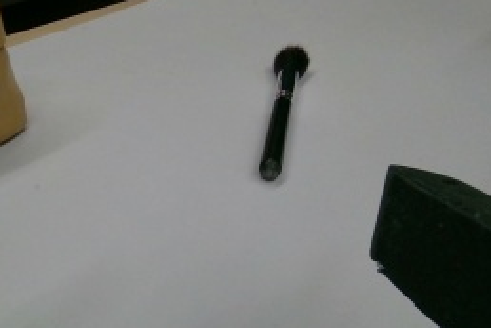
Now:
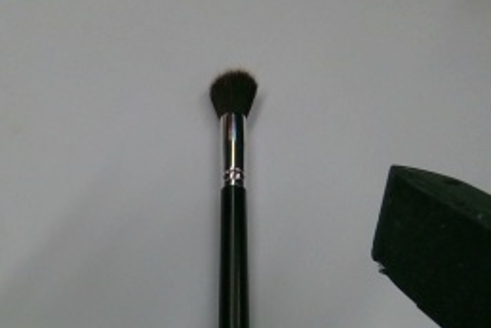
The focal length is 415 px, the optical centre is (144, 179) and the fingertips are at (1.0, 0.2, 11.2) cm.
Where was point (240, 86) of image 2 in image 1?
[297, 55]
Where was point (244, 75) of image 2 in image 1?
[300, 50]
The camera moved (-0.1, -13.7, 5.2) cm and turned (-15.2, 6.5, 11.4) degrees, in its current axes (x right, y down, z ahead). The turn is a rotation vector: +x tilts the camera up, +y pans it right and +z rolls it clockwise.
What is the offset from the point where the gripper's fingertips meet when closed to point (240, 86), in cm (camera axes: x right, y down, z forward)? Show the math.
In image 1: (297, 55)
Lens distortion: small
Corrected for the turn = (297, 55) rotated by (15.2, -6.5, -11.4) degrees = (221, -99)
Shift in y = -99 − 86 = -185 px
Pixels from centre = -99 − 179 = -278 px
Depth = (focal length × move down − pixels from centre × move ahead) / shift = (415 × (-13.7) − (-278) × 5.2) / (-185) = (-5685.5 − (-1445.6)) / (-185) = -4239.9 / (-185) = 22.9 cm
Right of the camera = (x − centre x) × depth / focal length = (240 − 144) × 22.9 / 415 = 5.3 cm
Down from the camera = (y − centre y) × depth / focal length = (86 − 179) × 22.9 / 415 = -5.1 cm
From the fingertips = (right, down, depth) − fingertips = (5.3, -5.1, 22.9) − (1.0, 0.2, 11.2) = (4.3, -5.3, 11.7) cm
Is that point where the fingertips would close? no
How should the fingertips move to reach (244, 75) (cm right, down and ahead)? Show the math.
In image 1: (300, 50)
Lens distortion: small
Corrected for the turn = (300, 50) rotated by (15.2, -6.5, -11.4) degrees = (223, -106)
Shift in y = -106 − 75 = -181 px
Pixels from centre = -106 − 179 = -285 px
Depth = (focal length × move down − pixels from centre × move ahead) / shift = (415 × (-13.7) − (-285) × 5.2) / (-181) = (-5685.5 − (-1482)) / (-181) = -4203.5 / (-181) = 23.2 cm
Right of the camera = (x − centre x) × depth / focal length = (244 − 144) × 23.2 / 415 = 5.6 cm
Down from the camera = (y − centre y) × depth / focal length = (75 − 179) × 23.2 / 415 = -5.8 cm
From the fingertips = (right, down, depth) − fingertips = (5.6, -5.8, 23.2) − (1.0, 0.2, 11.2) = (4.6, -6.0, 12.0) cm
Is that point where the fingertips would close? no
